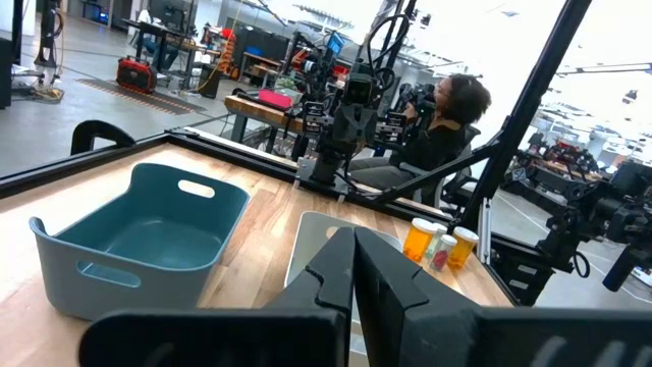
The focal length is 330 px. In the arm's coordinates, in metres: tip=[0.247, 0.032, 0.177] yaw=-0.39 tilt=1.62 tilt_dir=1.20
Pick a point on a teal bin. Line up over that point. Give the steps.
Teal bin: at (120, 263)
Spot straight below the gripper: below the image
Offset right in the image ≈ -0.139 m
Offset up in the image ≈ 0.123 m
Image right, in the arm's axes = (cos(yaw), sin(yaw)) = (cos(-0.39), sin(-0.39)) = (0.925, -0.380)
Image up, in the arm's axes = (-sin(yaw), cos(yaw)) = (0.380, 0.925)
Move = offset right * image right + offset up * image up = -0.139 * (0.925, -0.380) + 0.123 * (0.380, 0.925) = (-0.082, 0.167) m
Target = tip + move = (0.247, 0.032) + (-0.082, 0.167) = (0.165, 0.199) m
Distance to move = sqrt((-0.082)^2 + 0.167^2) = 0.186 m
Lined up before the move (within 0.02 m)? 0.186 >= 0.02, so no
